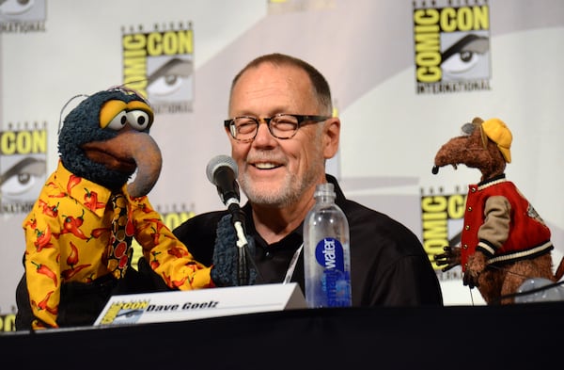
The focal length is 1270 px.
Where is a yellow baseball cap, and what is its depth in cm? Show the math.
Pixel: (499, 136)
Opposite edges: (489, 120), (510, 162)
Size in the image = √((510 − 489)² + (162 − 120)²) = 47 px
True size ≈ 7.9 cm
Distance from the camera = focal length × true size ÷ size in the image = 1270 × 7.9 ÷ 47 = 213.5 cm
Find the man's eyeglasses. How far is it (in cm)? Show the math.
Pixel: (273, 123)
Opposite edges: (226, 126), (329, 118)
Size in the image = √((329 − 226)² + (126 − 118)²) = 103 px
True size ≈ 17.5 cm
Distance from the camera = focal length × true size ÷ size in the image = 1270 × 17.5 ÷ 103 = 215.8 cm
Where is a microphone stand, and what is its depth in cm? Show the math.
Pixel: (240, 243)
Opposite edges: (233, 200), (244, 284)
Size in the image = √((244 − 233)² + (284 − 200)²) = 85 px
True size ≈ 11.7 cm
Distance from the camera = focal length × true size ÷ size in the image = 1270 × 11.7 ÷ 85 = 174.8 cm
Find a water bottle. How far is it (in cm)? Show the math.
Pixel: (326, 252)
Opposite edges: (324, 184), (328, 306)
Size in the image = √((328 − 324)² + (306 − 184)²) = 122 px
True size ≈ 16.4 cm
Distance from the camera = focal length × true size ÷ size in the image = 1270 × 16.4 ÷ 122 = 170.7 cm
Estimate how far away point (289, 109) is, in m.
2.157
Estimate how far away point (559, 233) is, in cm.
259.7
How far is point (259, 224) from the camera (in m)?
2.225
